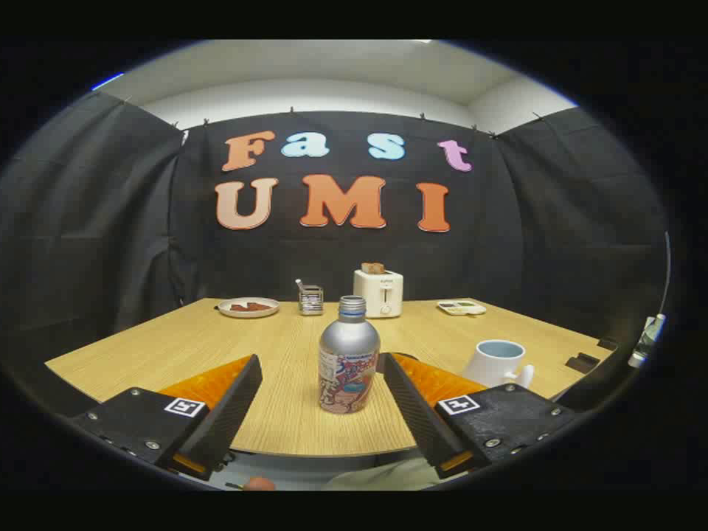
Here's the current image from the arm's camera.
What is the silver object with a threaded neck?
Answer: It is a metal bottle with a colorful printed label.
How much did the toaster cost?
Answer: Can't tell from the photo.
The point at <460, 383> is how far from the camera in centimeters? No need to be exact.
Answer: 10 cm.
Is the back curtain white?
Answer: No, the back curtain is black.
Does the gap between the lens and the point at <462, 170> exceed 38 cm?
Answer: Yes.
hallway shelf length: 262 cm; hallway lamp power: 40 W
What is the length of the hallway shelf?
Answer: 262 cm
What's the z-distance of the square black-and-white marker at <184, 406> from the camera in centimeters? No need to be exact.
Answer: 6 cm.
